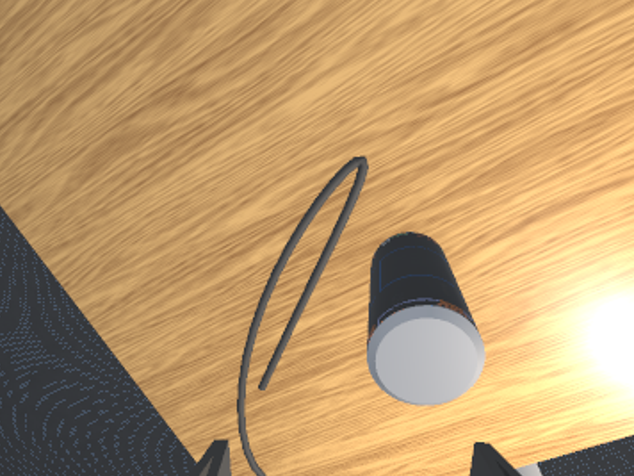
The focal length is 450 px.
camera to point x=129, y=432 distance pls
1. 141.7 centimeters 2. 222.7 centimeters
1
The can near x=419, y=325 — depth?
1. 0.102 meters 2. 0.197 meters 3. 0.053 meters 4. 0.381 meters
2
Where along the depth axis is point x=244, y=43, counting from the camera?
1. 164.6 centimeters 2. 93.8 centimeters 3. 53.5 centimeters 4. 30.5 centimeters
4
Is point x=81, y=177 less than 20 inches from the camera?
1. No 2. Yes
2
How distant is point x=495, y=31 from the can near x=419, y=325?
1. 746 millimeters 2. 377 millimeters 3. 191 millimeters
3
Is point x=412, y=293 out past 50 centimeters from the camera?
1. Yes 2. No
2
